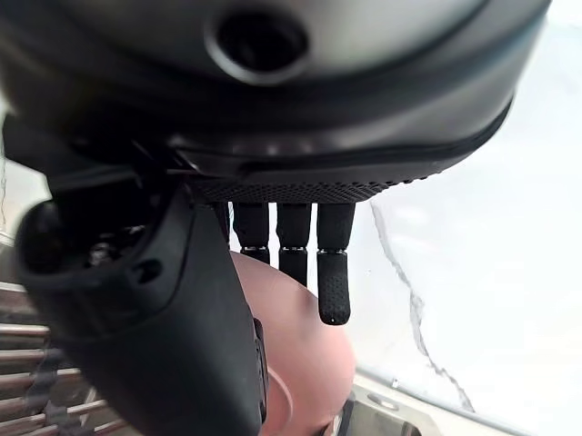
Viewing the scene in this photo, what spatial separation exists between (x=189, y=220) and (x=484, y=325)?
16.65 inches

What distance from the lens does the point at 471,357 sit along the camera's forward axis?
359 mm

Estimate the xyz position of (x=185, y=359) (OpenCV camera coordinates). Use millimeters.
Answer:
(-24, 30, 63)

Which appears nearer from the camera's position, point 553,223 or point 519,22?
point 519,22

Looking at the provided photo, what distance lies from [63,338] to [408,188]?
0.43 m

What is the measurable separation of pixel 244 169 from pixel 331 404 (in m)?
0.15

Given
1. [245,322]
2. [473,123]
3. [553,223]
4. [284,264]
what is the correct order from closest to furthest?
[473,123]
[245,322]
[284,264]
[553,223]

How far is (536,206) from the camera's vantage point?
36.2 cm

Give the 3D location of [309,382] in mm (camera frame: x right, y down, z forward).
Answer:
(9, 81, 145)

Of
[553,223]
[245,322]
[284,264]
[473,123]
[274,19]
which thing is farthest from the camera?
[553,223]

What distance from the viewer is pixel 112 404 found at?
6.4cm

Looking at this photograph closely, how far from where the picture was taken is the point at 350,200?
0.11 meters

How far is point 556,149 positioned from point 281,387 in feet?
1.51

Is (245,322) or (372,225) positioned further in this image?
(372,225)

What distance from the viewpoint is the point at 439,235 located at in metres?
0.39

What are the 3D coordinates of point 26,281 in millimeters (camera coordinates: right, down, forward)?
(-46, 9, 47)

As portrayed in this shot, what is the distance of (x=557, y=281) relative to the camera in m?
0.34

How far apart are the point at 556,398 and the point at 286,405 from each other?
0.39 m

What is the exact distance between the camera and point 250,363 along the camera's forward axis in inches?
3.35

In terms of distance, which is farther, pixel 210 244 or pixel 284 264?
pixel 284 264

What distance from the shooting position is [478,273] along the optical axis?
370mm

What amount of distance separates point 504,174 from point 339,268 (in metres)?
0.37

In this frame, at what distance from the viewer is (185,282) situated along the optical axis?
6.1 centimetres
